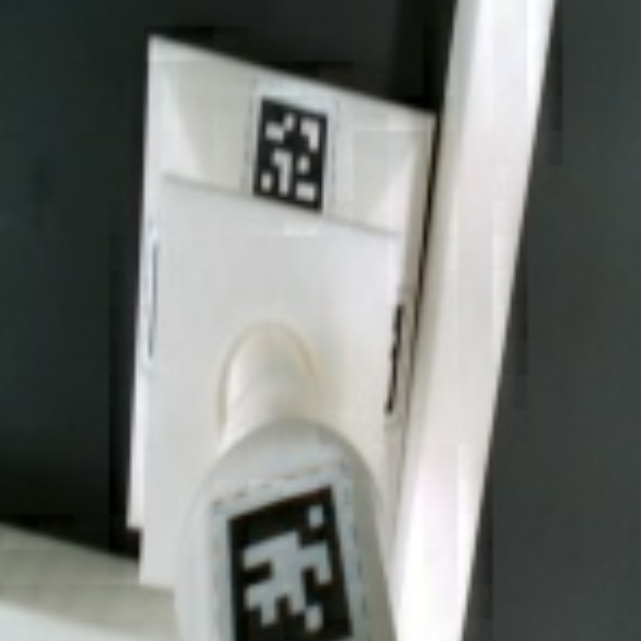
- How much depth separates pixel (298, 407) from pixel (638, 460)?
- Around 3.3 inches, I think.
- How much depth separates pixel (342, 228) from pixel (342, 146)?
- Around 1.8 inches, I think.
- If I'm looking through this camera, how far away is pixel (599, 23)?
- Roughly 8.5 inches from the viewpoint.
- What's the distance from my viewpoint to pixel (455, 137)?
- 7.7 inches, roughly.
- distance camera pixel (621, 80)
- The camera is 8.6 inches from pixel (621, 80).
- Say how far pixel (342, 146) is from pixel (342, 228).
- It comes to 1.9 inches.
